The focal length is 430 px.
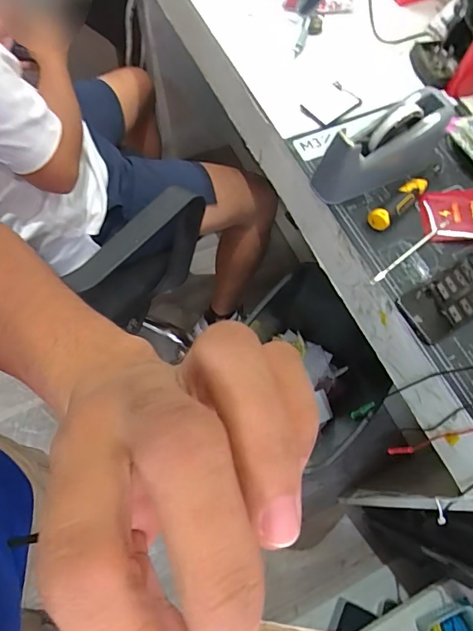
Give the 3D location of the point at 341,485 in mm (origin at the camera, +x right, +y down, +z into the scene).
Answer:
(302, 488, 1226)

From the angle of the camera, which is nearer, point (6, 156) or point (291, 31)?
point (6, 156)

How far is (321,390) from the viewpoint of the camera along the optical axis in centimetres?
113.1

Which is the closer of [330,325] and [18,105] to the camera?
[18,105]

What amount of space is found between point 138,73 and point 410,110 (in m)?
0.70

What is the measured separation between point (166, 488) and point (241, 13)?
97.6 cm

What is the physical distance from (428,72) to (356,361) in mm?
690

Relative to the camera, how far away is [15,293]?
0.24m

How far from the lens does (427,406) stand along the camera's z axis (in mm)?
616

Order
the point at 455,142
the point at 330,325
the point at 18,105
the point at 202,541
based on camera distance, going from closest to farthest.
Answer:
the point at 202,541 < the point at 18,105 < the point at 455,142 < the point at 330,325

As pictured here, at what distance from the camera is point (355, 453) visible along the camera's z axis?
4.097 feet

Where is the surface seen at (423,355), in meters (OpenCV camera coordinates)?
(0.254, 0.055, 0.581)

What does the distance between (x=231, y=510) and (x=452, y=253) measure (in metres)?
0.65

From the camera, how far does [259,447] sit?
9.8 centimetres

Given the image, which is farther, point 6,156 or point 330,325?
point 330,325

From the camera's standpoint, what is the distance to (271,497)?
0.10m

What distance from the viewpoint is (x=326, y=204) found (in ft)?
2.12

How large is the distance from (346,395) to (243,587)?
116.1 cm

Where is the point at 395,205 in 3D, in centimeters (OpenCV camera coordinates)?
(23.1, -16.0, 62.3)

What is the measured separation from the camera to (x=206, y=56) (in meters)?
0.84

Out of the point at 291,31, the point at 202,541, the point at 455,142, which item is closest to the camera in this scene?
the point at 202,541

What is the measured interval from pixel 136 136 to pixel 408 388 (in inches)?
33.50

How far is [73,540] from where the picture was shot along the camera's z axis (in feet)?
0.31
